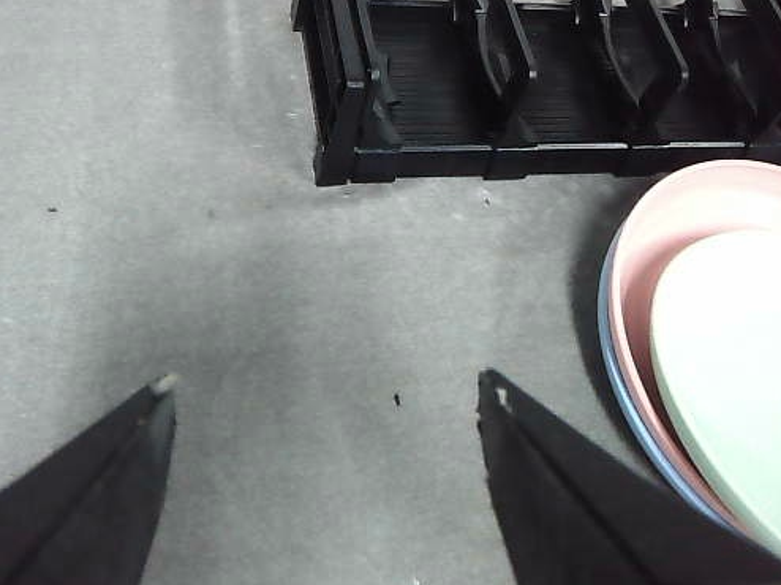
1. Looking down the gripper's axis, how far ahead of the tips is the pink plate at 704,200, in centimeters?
25.5cm.
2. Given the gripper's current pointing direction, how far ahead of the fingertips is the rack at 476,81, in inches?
12.1in.
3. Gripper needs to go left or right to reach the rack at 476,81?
Right.
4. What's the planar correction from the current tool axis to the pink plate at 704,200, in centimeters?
19.7cm right; 5.0cm down.
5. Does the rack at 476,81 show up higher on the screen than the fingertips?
Yes.
